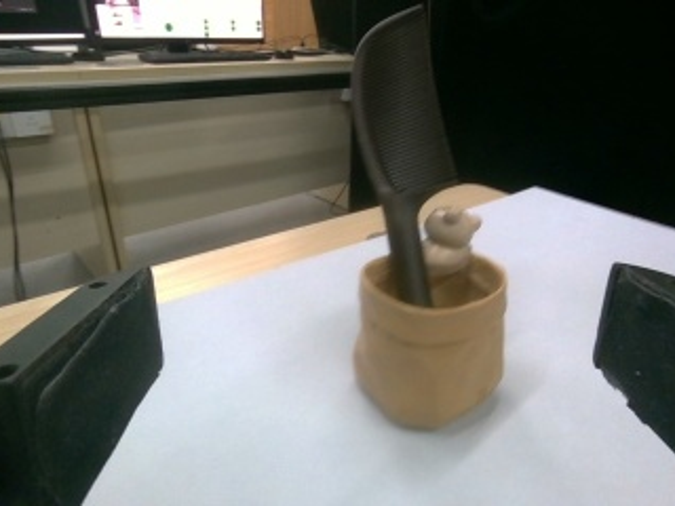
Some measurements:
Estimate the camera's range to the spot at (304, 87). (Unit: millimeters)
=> About 1183 mm.
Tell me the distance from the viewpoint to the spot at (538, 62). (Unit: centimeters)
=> The depth is 95.0 cm.
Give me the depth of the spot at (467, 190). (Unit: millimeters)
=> Close to 667 mm.
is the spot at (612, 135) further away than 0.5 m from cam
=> Yes.
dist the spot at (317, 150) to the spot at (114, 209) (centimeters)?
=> Approximately 74.9 cm.
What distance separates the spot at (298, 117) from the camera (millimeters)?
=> Roughly 1621 mm from the viewpoint.
